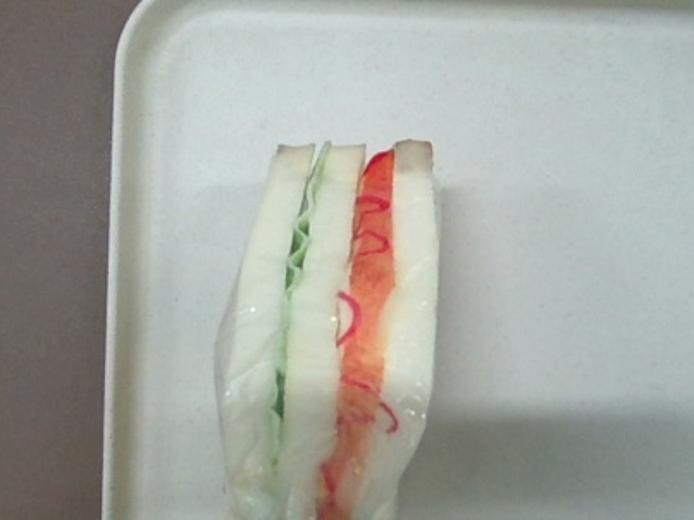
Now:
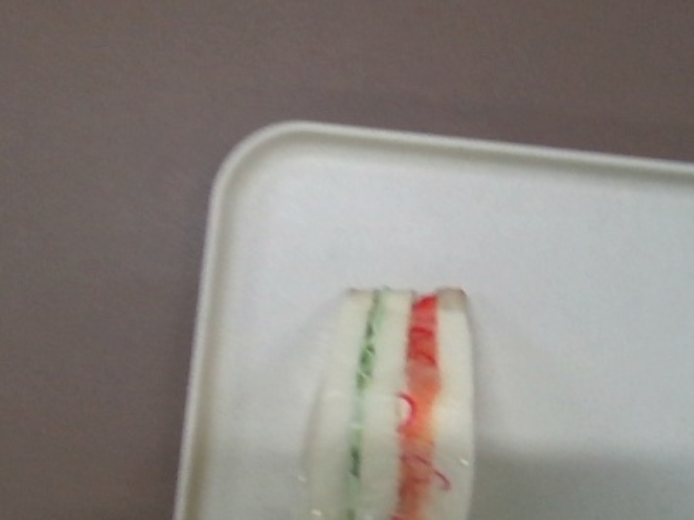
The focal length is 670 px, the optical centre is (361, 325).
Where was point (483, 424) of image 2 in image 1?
[450, 307]
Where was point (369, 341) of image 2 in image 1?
[303, 219]
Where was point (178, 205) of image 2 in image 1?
[79, 82]
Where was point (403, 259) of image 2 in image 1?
[345, 123]
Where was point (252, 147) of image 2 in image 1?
[156, 1]
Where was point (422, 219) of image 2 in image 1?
[363, 75]
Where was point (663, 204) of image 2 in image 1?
[642, 36]
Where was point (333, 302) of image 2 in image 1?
[267, 179]
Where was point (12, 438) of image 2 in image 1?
out of view
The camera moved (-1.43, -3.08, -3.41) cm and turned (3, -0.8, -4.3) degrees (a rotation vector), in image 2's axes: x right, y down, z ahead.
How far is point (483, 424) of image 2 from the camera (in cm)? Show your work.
Match in image 1: (450, 307)
Lens distortion: small
With the camera's turn undone = (450, 307) rotated by (-3, 0.8, 4.3) degrees = (459, 349)
Disparity in y = 349 − 424 = -75 px
Pixels from centre = 349 − 325 = 24 px
Depth = (focal length × move down − pixels from centre × move ahead) / disparity = (670 × (-3.08) − 24 × (-3.41)) / (-75) = (-2063.6 − (-81.84)) / (-75) = -1981.76 / (-75) = 26.4 cm
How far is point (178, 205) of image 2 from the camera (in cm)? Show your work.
Match in image 1: (79, 82)
Lens distortion: small
With the camera's turn undone = (79, 82) rotated by (-3, 0.8, 4.3) degrees = (112, 103)
Disparity in y = 103 − 205 = -102 px
Pixels from centre = 103 − 325 = -222 px
Depth = (focal length × move down − pixels from centre × move ahead) / disparity = (670 × (-3.08) − (-222) × (-3.41)) / (-102) = (-2063.6 − 757.02) / (-102) = -2820.62 / (-102) = 27.7 cm
